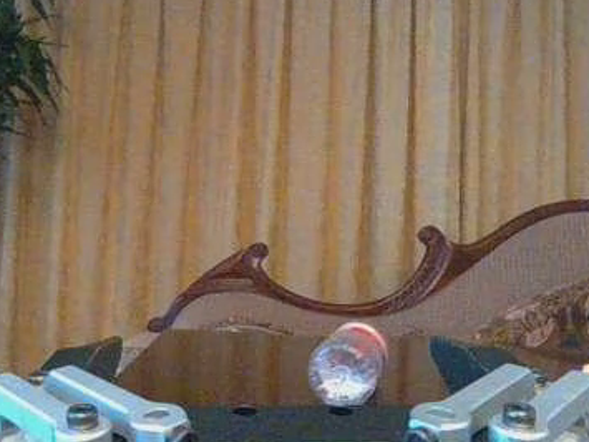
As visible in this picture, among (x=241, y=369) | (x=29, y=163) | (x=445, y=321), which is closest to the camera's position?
(x=241, y=369)

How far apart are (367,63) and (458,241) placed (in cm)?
81.4

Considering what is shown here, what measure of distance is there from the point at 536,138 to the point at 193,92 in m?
1.428

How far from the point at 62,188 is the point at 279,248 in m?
0.936

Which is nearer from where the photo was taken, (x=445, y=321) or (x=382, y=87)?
(x=445, y=321)

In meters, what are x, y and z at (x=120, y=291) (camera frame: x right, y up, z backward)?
(-0.723, -0.292, -2.681)

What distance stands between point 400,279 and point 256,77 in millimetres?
1008

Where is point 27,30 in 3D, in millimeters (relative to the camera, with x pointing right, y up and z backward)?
(-1120, 798, -2637)

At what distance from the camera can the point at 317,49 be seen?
268.5 cm

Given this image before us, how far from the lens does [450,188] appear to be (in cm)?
268.2

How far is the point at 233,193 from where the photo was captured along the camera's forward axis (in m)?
2.668

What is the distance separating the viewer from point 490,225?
273.0 centimetres

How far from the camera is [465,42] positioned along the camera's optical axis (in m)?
2.728

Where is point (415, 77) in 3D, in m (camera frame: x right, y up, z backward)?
(0.490, 0.585, -2.681)

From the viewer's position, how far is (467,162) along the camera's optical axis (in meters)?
2.740

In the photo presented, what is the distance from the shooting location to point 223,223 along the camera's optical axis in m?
2.672

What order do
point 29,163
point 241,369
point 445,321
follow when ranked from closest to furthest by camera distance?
point 241,369, point 445,321, point 29,163

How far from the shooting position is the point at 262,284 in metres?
2.136

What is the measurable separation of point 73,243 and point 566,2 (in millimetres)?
2275

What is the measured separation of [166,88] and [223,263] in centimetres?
92.2

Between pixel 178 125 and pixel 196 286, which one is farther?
pixel 178 125

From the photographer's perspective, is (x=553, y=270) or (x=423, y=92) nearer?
(x=553, y=270)

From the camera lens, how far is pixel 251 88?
8.791ft
